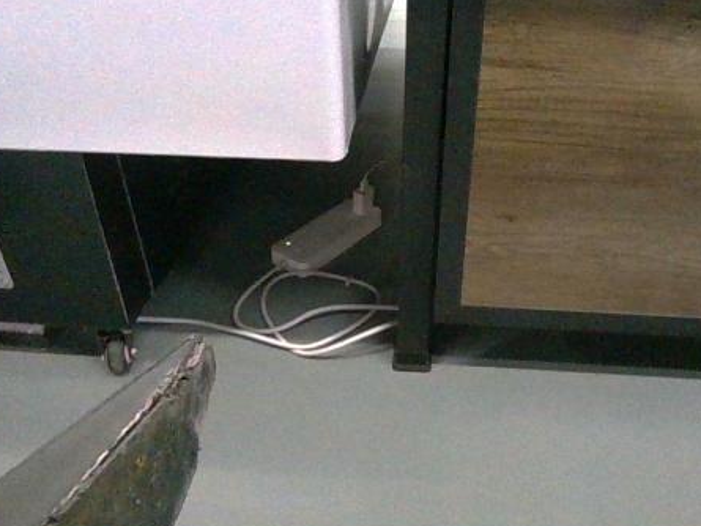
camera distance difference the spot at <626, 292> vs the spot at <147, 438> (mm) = 629
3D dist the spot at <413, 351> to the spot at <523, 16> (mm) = 445
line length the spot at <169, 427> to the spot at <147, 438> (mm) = 6
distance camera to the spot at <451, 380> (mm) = 821
